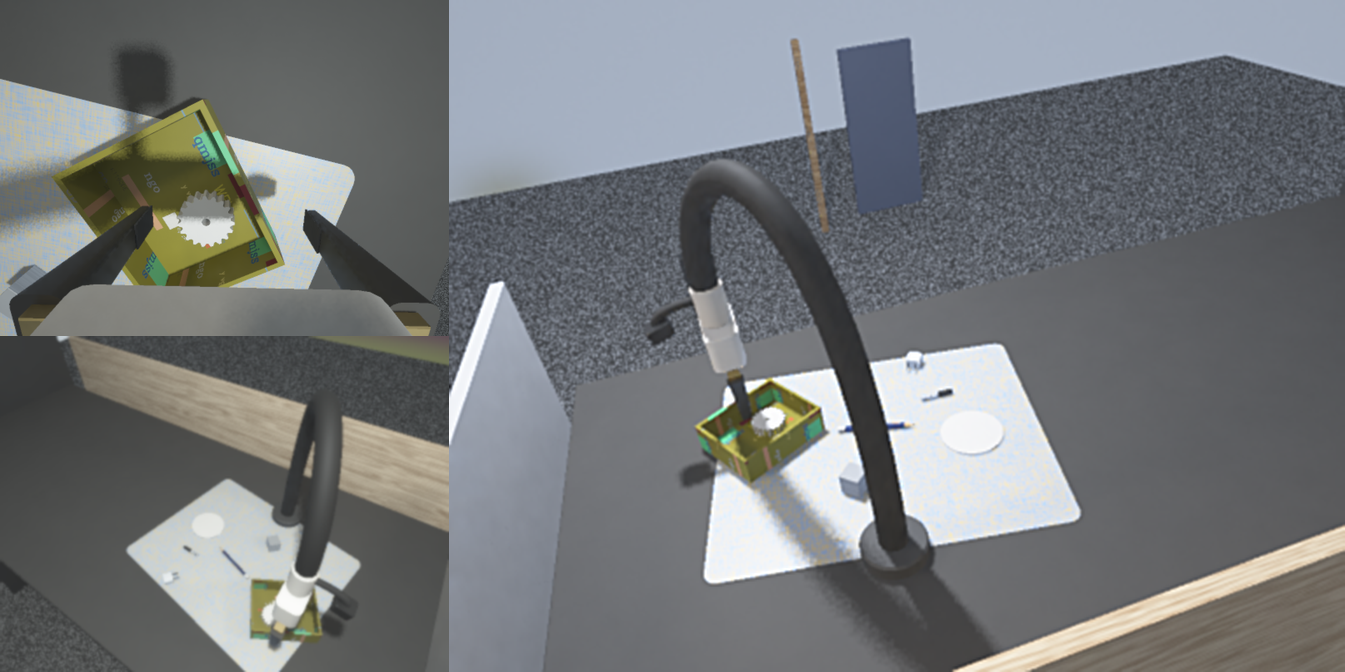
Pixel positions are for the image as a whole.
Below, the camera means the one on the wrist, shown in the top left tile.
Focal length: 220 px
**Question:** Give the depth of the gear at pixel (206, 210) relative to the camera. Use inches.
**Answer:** It's 8.0 inches away.

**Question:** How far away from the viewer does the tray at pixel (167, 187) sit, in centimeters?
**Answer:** Its depth is about 21.2 centimeters.

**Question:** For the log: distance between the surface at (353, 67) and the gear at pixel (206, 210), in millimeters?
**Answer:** Just about 176 millimeters.

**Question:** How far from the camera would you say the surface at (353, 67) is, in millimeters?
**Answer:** Its depth is about 181 millimeters.

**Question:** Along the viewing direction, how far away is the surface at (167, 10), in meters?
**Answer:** 0.173 meters or so.

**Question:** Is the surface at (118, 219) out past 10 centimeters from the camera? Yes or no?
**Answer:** yes

